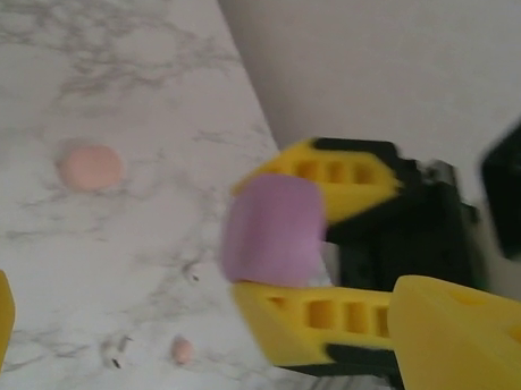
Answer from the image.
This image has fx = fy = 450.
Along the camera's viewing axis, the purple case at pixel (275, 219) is 14.8 cm out.
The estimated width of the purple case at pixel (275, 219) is 3.7 cm.
